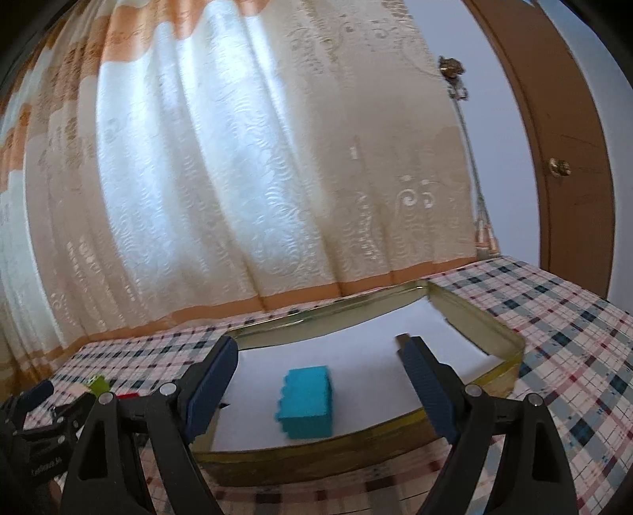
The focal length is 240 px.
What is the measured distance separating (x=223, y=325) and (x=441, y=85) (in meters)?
0.631

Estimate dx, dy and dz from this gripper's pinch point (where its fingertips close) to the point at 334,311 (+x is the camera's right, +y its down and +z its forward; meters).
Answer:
(0.019, 0.015, 0.193)

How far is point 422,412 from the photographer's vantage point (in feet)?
0.409

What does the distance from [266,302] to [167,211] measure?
0.913 feet

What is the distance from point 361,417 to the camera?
0.596 feet

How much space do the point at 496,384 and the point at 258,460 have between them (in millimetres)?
176

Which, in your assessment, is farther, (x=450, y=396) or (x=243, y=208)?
(x=243, y=208)

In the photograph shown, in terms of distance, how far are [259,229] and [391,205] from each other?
0.232 m

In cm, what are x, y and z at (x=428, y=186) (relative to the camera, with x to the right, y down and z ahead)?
(19.5, -15.5, 38.6)

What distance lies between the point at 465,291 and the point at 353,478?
0.332 m

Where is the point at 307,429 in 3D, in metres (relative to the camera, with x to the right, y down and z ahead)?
(-0.009, 0.124, 0.165)

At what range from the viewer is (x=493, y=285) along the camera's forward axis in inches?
13.35

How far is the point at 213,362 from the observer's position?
0.282 ft

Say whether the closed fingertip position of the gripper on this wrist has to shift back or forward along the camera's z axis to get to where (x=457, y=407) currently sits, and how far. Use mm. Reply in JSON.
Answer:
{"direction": "back", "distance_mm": 69}

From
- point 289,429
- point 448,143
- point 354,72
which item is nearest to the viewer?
point 289,429

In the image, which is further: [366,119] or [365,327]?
[366,119]

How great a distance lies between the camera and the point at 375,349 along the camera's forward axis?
0.272 meters

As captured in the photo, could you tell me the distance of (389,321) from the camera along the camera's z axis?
0.312 meters

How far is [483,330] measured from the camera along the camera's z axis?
0.679ft

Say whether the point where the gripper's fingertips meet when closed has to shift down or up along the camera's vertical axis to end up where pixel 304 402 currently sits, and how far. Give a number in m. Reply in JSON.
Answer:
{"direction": "down", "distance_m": 0.068}

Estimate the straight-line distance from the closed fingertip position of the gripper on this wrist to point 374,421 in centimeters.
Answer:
10.9

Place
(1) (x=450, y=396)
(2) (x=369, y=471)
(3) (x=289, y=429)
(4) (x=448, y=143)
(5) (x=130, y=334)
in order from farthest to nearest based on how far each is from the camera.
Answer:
(5) (x=130, y=334) → (4) (x=448, y=143) → (3) (x=289, y=429) → (2) (x=369, y=471) → (1) (x=450, y=396)

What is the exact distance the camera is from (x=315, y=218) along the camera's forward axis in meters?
0.410

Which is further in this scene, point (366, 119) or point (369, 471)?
point (366, 119)

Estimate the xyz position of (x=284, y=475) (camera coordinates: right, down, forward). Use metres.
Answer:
(-0.025, 0.147, 0.131)

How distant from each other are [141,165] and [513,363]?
660 millimetres

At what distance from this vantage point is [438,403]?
0.069 m
